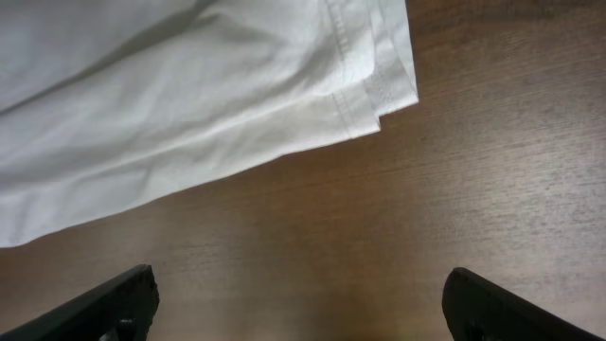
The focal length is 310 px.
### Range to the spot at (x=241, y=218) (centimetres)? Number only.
26.5

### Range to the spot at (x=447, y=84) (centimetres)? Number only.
19.3

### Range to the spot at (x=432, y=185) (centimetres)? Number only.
22.3

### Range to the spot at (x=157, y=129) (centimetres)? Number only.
24.0

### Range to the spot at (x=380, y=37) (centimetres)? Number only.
18.6

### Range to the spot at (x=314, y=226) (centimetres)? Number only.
25.6

